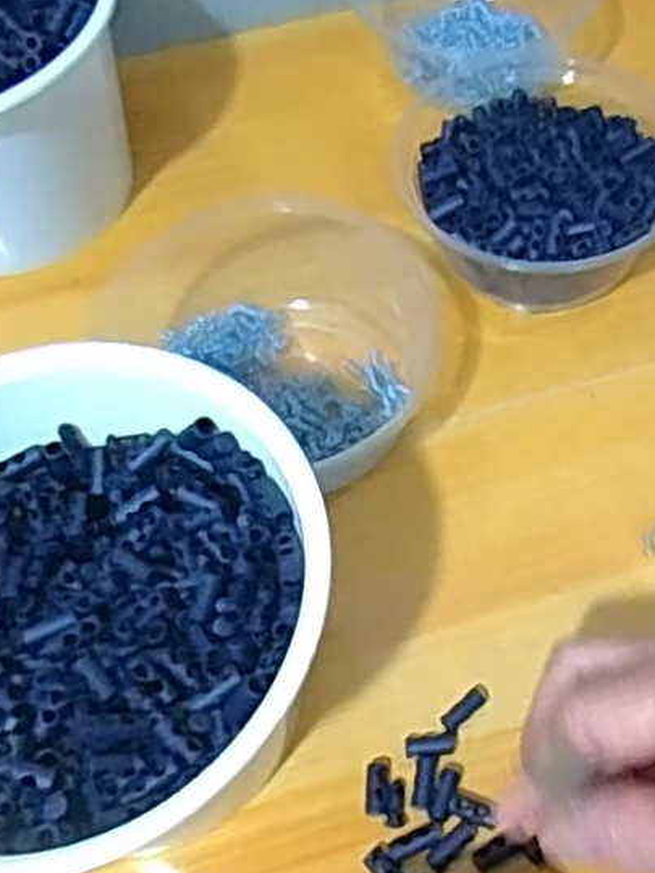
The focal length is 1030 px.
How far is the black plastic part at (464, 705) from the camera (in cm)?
39.4
